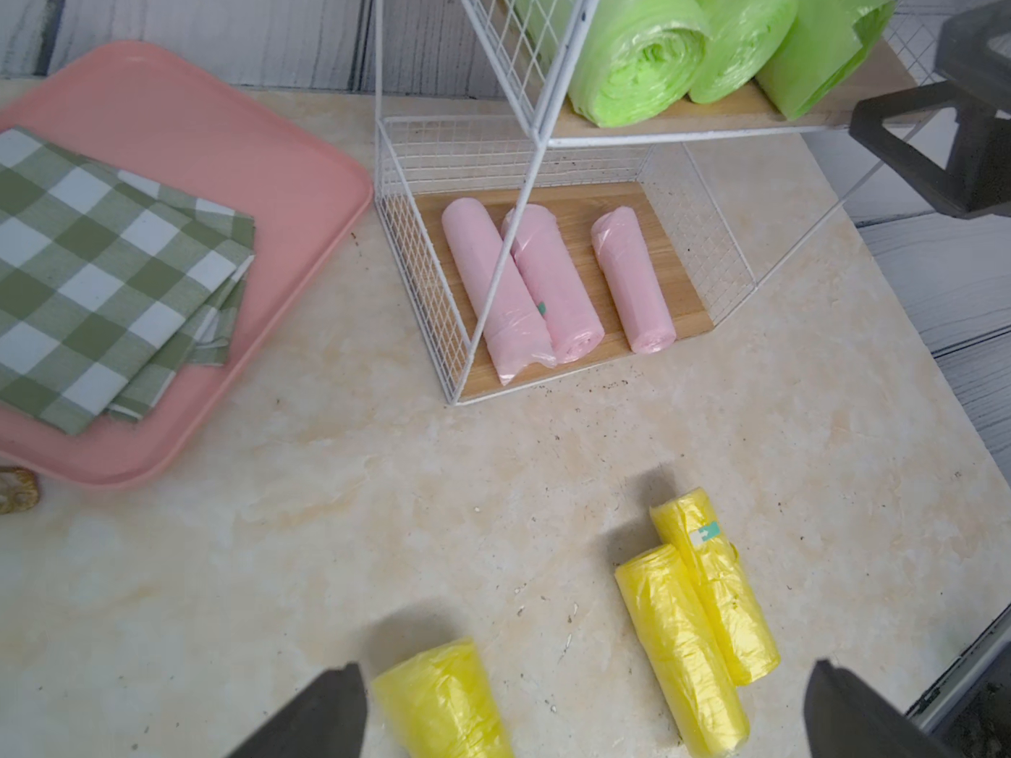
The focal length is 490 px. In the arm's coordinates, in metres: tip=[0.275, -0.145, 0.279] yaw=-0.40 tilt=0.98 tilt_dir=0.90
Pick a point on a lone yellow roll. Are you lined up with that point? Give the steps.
Lone yellow roll: pixel (456, 724)
Spot straight below the gripper: (432, 670)
Offset right in the image ≈ 0.016 m
Offset up in the image ≈ -0.025 m
Image right, in the arm's axes = (cos(yaw), sin(yaw)) = (cos(-0.40), sin(-0.40)) = (0.921, -0.389)
Image up, in the arm's axes = (-sin(yaw), cos(yaw)) = (0.389, 0.921)
Move = offset right × image right + offset up × image up = 0.016 × (0.921, -0.389) + (-0.025) × (0.389, 0.921) = (0.005, -0.029) m
New position = tip + move = (0.275, -0.145) + (0.005, -0.029) = (0.280, -0.174) m
Length of the move = √(0.005² + (-0.029)²) = 0.029 m
Lined up (within 0.02 m)? 0.029 ≥ 0.02, so no
